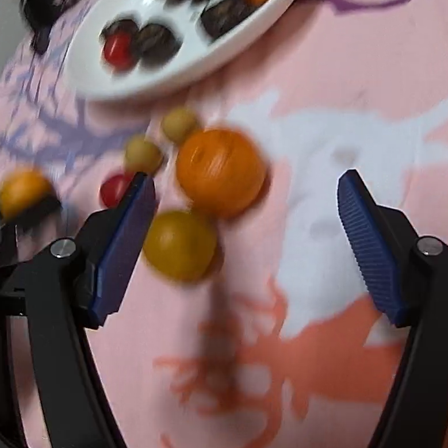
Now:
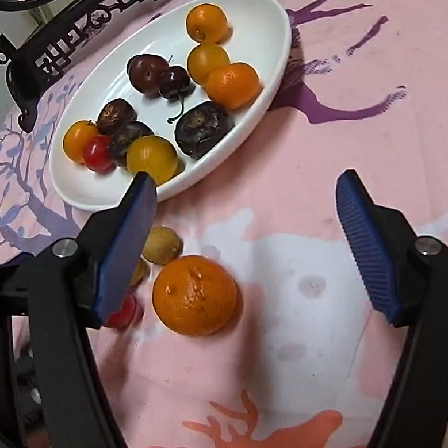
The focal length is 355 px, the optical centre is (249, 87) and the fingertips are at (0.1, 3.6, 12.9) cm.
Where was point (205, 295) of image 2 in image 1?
[232, 165]
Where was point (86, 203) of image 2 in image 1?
[103, 94]
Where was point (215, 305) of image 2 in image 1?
[243, 176]
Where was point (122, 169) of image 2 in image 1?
[142, 65]
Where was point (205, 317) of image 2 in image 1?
[232, 188]
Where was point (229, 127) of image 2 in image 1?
[254, 10]
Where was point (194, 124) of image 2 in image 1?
[218, 13]
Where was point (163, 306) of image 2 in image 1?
[187, 176]
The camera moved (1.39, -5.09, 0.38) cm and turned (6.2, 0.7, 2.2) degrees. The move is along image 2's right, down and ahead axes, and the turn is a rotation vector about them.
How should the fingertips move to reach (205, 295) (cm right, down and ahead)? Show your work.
Same point in image 1: (232, 165)
Lens distortion: too large to triangulate
Depth by eye ≈ 14.9 cm
Right of the camera ≈ -2.1 cm
Down from the camera ≈ 10.0 cm
From the fingertips = (right, down, depth) - fingertips = (-2.1, 10.0, 14.9) - (0.1, 3.6, 12.9) = (-2.2, 6.4, 2.0) cm
Would closing now pinch that exact spot? no
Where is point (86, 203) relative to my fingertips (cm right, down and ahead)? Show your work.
Same point in image 1: (103, 94)
Lens distortion: too large to triangulate
Depth by eye ≈ 23.2 cm
Right of the camera ≈ -12.0 cm
Down from the camera ≈ 8.5 cm
From the fingertips = (right, down, depth) - fingertips = (-12.0, 8.5, 23.2) - (0.1, 3.6, 12.9) = (-12.1, 4.9, 10.3) cm
Would closing now pinch that exact spot? no
